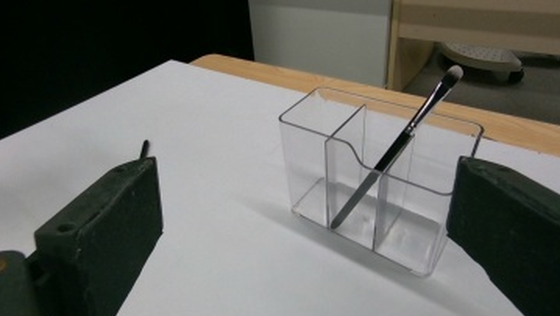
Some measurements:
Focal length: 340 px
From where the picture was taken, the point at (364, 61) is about 156.0 cm away.
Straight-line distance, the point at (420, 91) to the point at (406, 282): 161.3 cm.
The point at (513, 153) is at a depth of 34.3 cm.
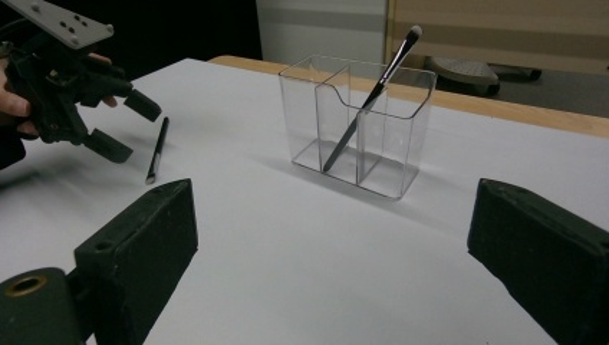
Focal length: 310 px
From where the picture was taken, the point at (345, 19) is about 149.9 cm away.
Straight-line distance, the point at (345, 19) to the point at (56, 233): 151.0 cm.
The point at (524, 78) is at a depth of 182.3 cm.
